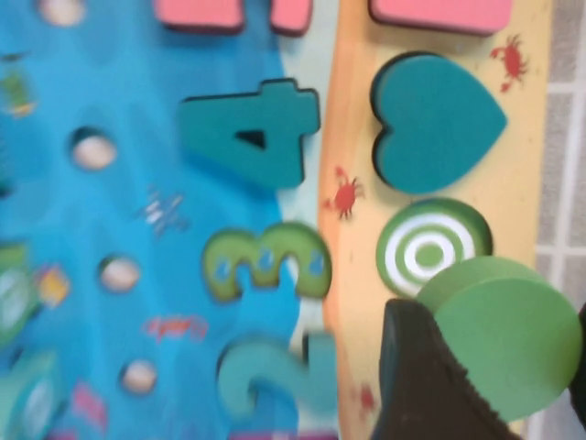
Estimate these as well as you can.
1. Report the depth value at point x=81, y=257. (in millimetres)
167
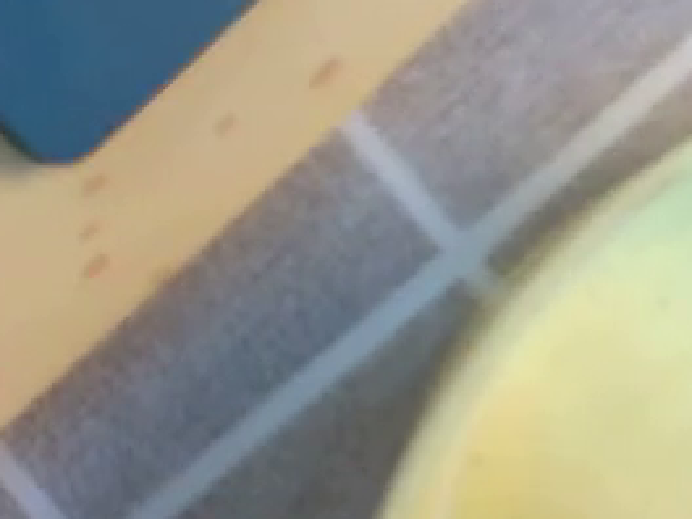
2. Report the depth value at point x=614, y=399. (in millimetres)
160
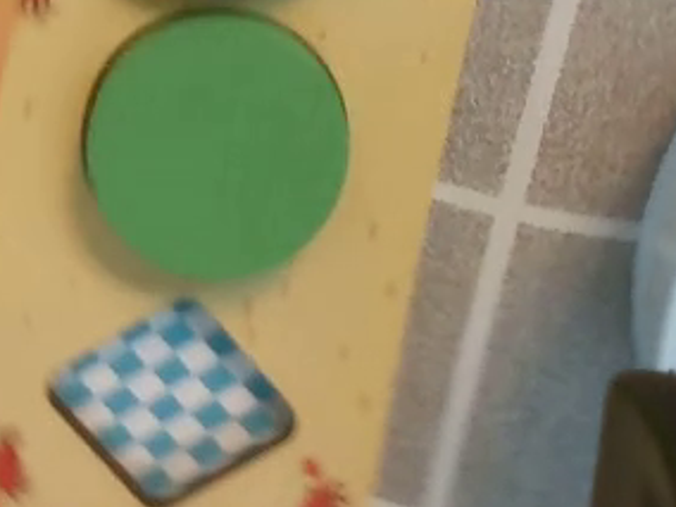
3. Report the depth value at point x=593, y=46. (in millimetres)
189
